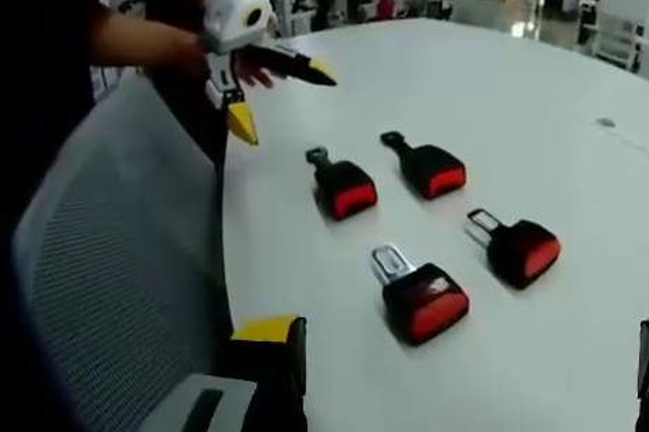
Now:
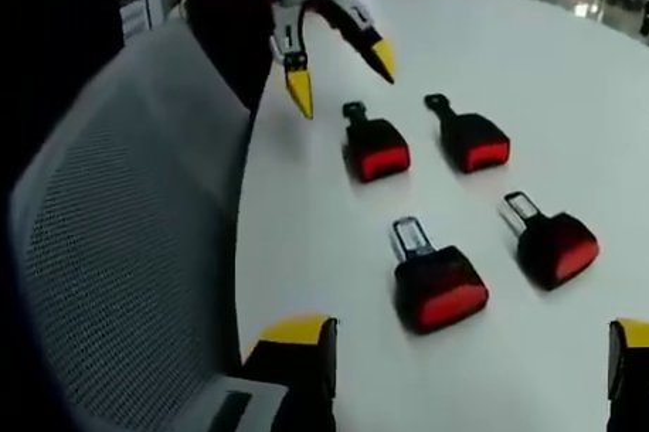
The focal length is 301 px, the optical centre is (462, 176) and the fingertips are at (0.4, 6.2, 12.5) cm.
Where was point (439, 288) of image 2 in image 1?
[425, 301]
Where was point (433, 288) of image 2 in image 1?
[419, 303]
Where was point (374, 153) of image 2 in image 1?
[344, 192]
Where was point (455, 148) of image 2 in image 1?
[416, 178]
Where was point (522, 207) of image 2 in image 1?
[484, 222]
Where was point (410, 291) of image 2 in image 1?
[398, 308]
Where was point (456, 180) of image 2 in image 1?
[421, 207]
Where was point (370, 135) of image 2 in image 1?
[337, 176]
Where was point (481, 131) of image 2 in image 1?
[437, 160]
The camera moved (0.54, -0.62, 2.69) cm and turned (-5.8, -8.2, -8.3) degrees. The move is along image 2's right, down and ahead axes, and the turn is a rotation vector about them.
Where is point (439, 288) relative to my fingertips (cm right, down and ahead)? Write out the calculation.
In image 1: (425, 301)
Lens distortion: too large to triangulate
Depth: about 17.3 cm
Right of the camera: about -1.4 cm
Down from the camera: about 6.8 cm
Offset = (right, down, depth) - fingertips = (-1.4, 6.8, 17.3) - (0.4, 6.2, 12.5) = (-1.8, 0.6, 4.8) cm
Between the fingers? no
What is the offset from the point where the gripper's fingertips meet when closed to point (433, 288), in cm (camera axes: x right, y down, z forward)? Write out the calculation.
In image 1: (419, 303)
Lens distortion: small
Corrected for the turn = (419, 303) rotated by (5.8, 8.2, 8.3) degrees = (448, 263)
Disparity in y = 263 - 288 = -25 px
Pixels from centre = 263 - 176 = 87 px
Depth = (focal length * move down - pixels from centre * move ahead) / disparity = (301 * (-0.62) - 87 * 2.69) / (-25) = (-186.62 - 234.03) / (-25) = -420.65 / (-25) = 16.8 cm
Right of the camera: about -1.7 cm
Down from the camera: about 6.6 cm
Offset = (right, down, depth) - fingertips = (-1.7, 6.6, 16.8) - (0.4, 6.2, 12.5) = (-2.1, 0.4, 4.3) cm
Between the fingers? no
